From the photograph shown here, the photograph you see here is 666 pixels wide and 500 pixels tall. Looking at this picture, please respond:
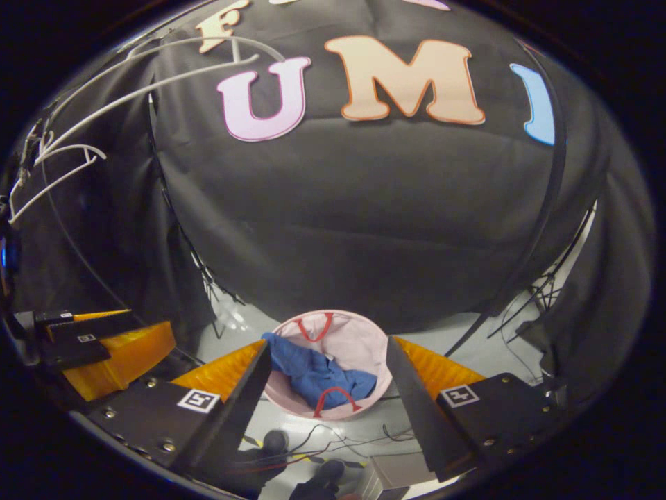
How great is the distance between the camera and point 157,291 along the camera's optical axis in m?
0.747

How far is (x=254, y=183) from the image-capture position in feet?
1.992

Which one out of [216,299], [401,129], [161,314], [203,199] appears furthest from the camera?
[216,299]

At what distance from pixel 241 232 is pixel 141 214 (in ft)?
1.486

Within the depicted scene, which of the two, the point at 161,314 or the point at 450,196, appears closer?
the point at 450,196

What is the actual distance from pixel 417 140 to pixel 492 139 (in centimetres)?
19.5

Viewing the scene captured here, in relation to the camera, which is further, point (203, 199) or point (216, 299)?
point (216, 299)

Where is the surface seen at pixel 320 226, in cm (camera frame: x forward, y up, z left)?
(63.8, 7.9, 3.5)

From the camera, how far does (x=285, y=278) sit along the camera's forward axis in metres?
0.814

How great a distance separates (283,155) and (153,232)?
658mm

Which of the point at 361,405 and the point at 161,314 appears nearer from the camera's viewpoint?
the point at 361,405

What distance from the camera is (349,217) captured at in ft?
1.964

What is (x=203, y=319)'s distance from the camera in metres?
1.025

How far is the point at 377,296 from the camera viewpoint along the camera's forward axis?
0.755 m

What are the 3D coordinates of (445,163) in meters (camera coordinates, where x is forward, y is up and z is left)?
(0.436, 0.233, -0.268)

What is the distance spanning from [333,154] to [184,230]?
2.449 feet

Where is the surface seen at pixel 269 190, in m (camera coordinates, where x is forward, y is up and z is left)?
(0.611, 0.200, 0.186)

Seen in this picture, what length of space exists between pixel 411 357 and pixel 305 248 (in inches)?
24.08

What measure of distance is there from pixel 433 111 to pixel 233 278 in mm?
1011

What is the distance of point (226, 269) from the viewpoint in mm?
899

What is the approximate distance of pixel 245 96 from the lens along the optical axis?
1.456 ft

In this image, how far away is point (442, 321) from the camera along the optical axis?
1.004 metres

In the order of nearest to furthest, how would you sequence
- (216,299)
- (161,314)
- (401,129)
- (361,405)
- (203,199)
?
1. (361,405)
2. (401,129)
3. (203,199)
4. (161,314)
5. (216,299)
